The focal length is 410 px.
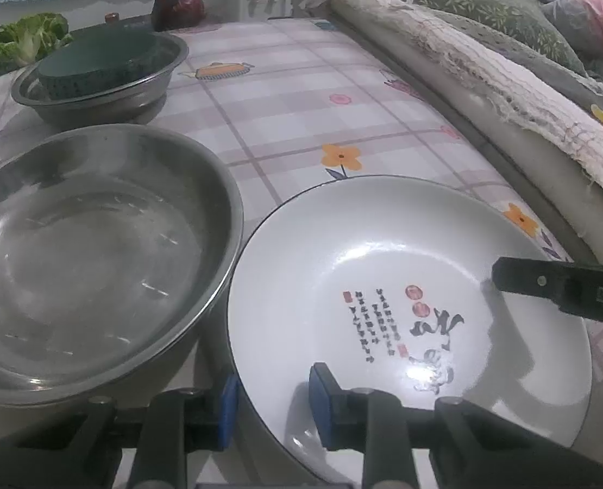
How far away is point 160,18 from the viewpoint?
596mm

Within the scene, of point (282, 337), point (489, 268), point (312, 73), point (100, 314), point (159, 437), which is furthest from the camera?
point (312, 73)

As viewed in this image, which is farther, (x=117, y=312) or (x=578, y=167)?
(x=578, y=167)

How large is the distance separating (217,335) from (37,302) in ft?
0.348

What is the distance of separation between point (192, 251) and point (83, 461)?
0.171 meters

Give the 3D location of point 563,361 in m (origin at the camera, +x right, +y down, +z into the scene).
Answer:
(0.137, 0.057, 0.172)

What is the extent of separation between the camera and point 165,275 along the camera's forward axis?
214 mm

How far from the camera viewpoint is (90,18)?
162.1 centimetres

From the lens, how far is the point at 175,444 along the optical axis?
71 mm

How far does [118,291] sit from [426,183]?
185 millimetres

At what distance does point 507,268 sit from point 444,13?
453mm

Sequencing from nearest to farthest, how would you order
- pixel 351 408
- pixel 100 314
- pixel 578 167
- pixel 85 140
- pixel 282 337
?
pixel 351 408
pixel 282 337
pixel 100 314
pixel 85 140
pixel 578 167

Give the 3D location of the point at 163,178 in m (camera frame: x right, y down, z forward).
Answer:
(-0.087, -0.043, 0.247)

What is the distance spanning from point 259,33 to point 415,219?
0.410m

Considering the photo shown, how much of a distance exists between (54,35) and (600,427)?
83.8 centimetres

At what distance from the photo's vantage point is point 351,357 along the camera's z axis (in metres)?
0.180

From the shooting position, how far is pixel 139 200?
247 mm

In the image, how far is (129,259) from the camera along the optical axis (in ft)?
0.717

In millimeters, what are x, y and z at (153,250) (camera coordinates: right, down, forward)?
(-86, 3, 224)

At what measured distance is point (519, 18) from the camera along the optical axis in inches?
18.53

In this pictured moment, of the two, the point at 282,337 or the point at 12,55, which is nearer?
the point at 282,337

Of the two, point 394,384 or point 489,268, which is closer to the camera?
point 394,384

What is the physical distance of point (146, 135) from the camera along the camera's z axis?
0.804ft
